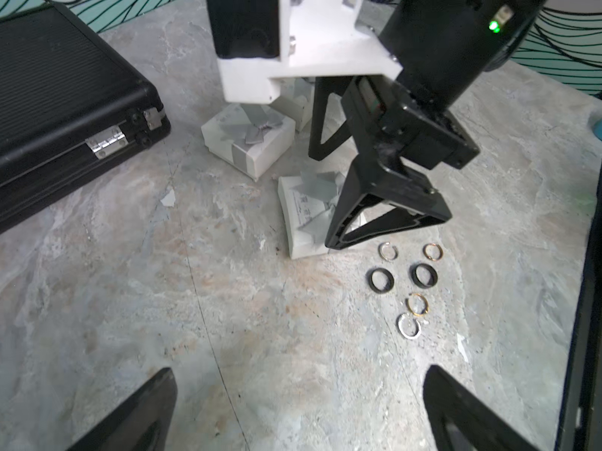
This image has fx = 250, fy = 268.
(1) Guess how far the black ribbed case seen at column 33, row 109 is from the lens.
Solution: 234 mm
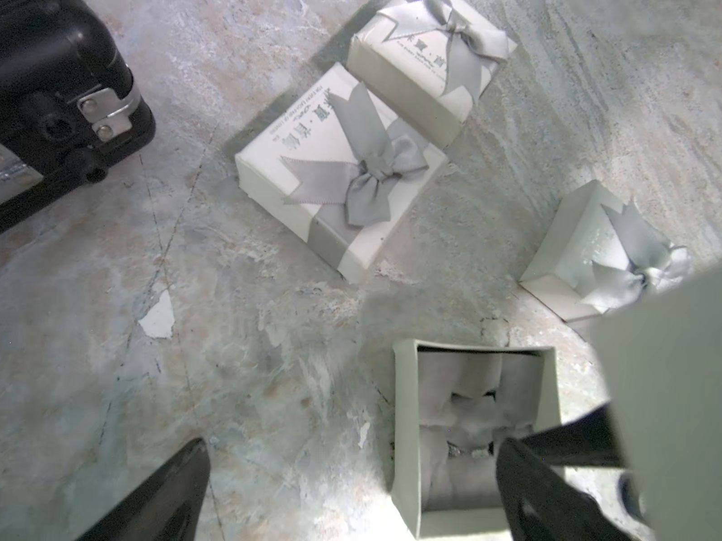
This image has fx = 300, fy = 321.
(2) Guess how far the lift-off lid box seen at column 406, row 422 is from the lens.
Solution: 140 mm
